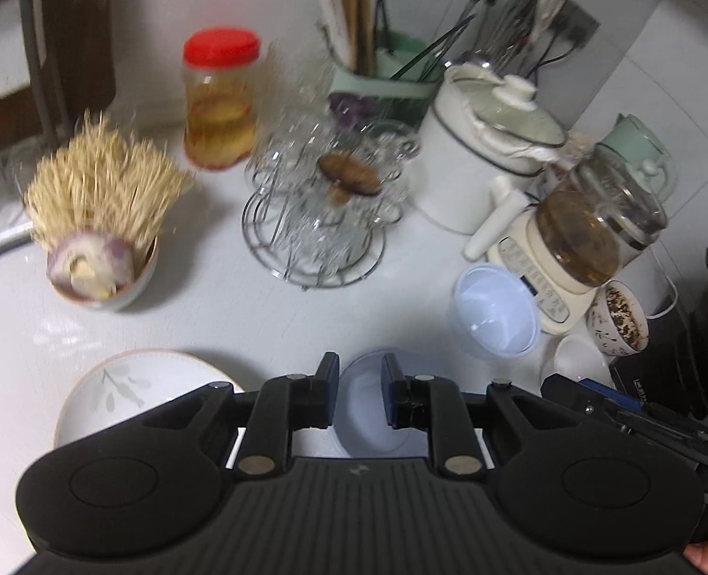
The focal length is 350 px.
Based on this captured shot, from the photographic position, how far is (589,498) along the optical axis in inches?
1.69

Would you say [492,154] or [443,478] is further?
[492,154]

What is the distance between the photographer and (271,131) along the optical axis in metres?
0.337

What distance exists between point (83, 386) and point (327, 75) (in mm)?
414

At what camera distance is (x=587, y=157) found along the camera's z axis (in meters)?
0.353

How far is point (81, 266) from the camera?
212 millimetres

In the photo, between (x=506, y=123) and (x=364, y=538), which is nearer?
(x=364, y=538)

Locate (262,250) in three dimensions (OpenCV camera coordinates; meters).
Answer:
(-0.099, -0.040, 0.370)

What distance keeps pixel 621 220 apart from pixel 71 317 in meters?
0.613

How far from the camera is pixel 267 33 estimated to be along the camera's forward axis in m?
0.359

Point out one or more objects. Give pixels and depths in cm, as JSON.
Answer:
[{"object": "white bowl", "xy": [580, 360], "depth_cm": 38.5}, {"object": "red-lidded jar", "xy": [221, 97], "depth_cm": 33.9}, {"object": "pale blue plastic bowl", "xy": [365, 417], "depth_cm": 31.3}, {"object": "white leaf-patterned plate", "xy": [141, 394], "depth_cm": 24.4}]

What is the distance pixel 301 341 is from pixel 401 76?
0.352m

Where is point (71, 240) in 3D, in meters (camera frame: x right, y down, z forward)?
(-0.226, -0.036, 0.210)

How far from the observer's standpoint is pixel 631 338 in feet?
1.415

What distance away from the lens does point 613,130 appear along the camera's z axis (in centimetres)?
55.3

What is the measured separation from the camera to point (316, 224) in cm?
29.7

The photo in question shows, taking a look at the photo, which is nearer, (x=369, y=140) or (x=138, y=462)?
(x=138, y=462)

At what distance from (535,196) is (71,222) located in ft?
2.220
